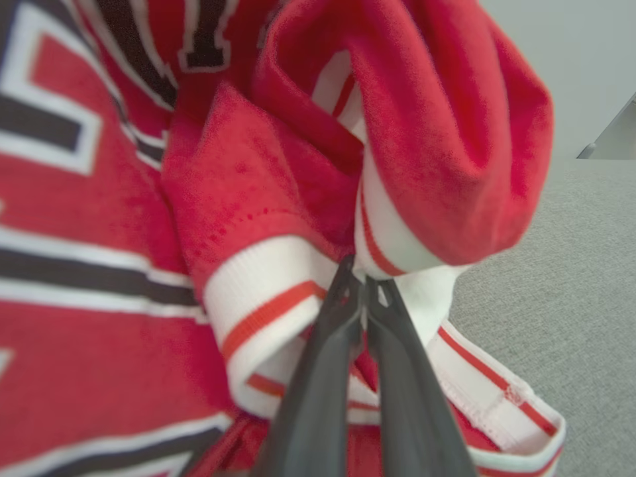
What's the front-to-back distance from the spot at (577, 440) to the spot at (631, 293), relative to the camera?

Roughly 74 millimeters farther from the camera.

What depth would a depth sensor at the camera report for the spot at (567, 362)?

Its depth is about 150 millimeters.

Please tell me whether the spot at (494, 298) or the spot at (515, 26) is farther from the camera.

The spot at (515, 26) is the farther one.

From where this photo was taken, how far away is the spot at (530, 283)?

188 millimeters or so.

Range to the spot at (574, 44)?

Maybe 569 millimeters.

